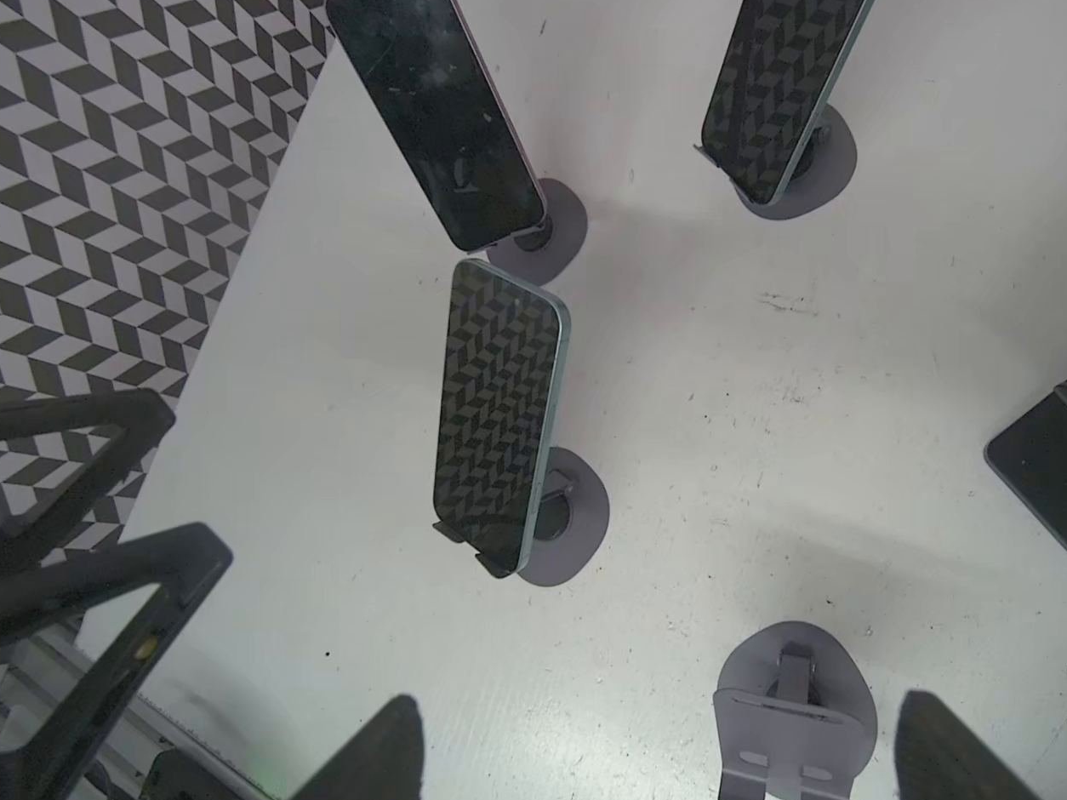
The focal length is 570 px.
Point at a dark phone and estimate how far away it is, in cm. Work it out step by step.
Pixel: (510, 322)
Edge pixels: (483, 562), (513, 277)
Apparent size = √((513 - 483)² + (562 - 277)²) = 287 px
True size ≈ 14.7 cm
Distance = focal length × true size / apparent size = 570 × 14.7 / 287 = 29.2 cm
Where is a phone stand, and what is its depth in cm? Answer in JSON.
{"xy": [532, 254], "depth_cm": 44.1}
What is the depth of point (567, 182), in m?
0.448
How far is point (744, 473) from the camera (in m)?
0.357
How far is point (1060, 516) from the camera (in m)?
0.298
